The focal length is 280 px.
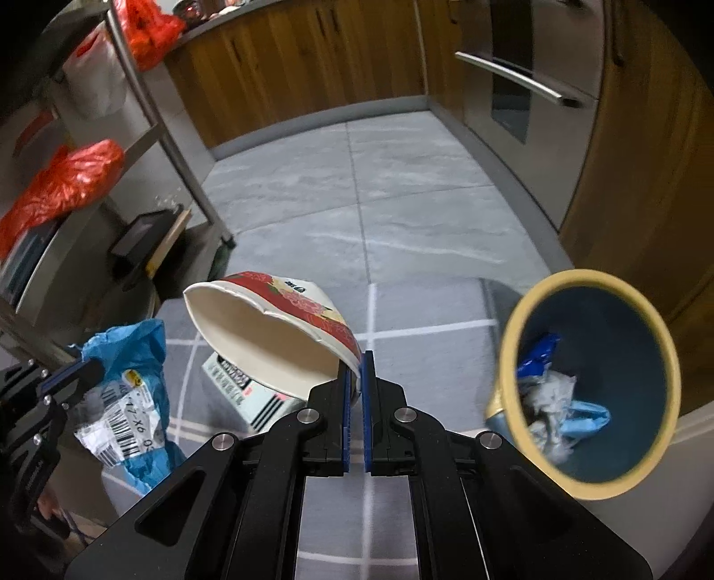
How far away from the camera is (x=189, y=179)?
58.4cm

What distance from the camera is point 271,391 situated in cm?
26.6

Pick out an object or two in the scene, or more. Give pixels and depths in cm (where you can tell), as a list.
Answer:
- flat white box [250, 392]: 26.9 cm
- bin [594, 392]
- crushed paper bowl [268, 339]: 12.7 cm
- floor [402, 178]: 84.7 cm
- grey rug [429, 308]: 30.6 cm

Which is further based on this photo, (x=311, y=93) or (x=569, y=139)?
(x=311, y=93)

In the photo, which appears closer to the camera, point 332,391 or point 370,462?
point 370,462

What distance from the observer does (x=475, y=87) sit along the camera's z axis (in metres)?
0.616

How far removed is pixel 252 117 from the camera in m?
1.127

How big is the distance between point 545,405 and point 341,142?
3.949 ft

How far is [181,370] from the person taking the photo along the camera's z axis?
0.318 m

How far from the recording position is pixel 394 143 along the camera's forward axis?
39.56 inches

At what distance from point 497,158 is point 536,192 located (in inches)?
8.73

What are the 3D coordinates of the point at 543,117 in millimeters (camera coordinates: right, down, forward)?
(390, -373, 387)

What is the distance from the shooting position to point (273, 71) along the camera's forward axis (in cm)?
93.0

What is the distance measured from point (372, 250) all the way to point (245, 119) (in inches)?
43.49

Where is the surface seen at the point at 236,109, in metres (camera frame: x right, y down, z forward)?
(-0.621, -0.946, 1.066)

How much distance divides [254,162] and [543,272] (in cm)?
127.5

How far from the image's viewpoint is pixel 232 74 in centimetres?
89.4

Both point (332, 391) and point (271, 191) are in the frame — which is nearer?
point (332, 391)
